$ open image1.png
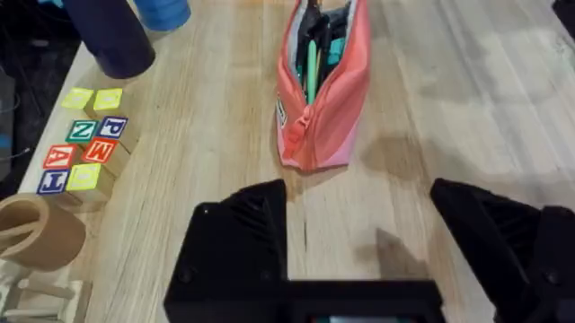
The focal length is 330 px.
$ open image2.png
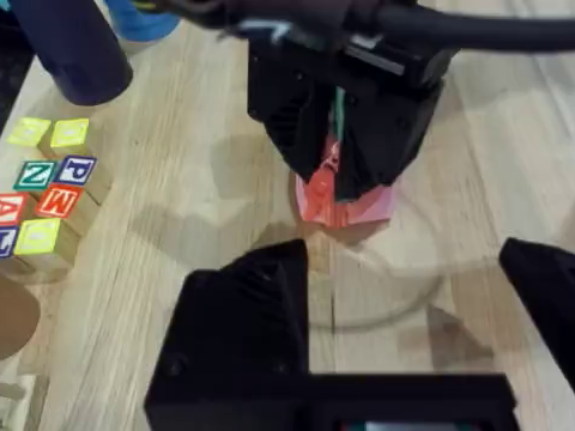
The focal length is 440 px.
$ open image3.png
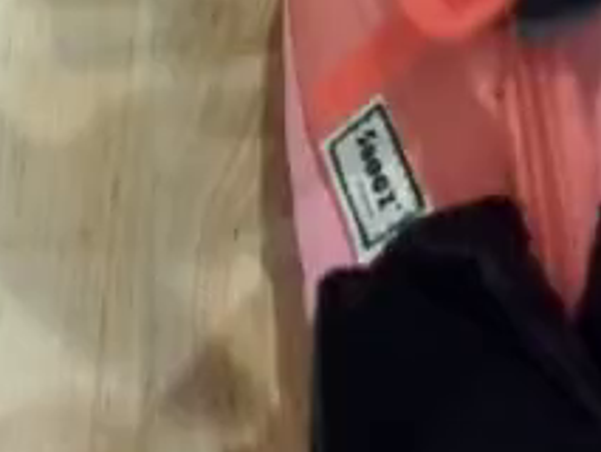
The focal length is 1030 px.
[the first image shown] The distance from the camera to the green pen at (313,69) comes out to 0.379 meters.
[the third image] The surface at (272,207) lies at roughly 0.304 meters from the camera.
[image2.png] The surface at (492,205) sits 0.358 meters from the camera.
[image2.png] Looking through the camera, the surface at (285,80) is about 0.245 meters away.
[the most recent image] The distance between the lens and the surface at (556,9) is 0.178 meters.
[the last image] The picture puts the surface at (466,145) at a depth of 0.191 meters.
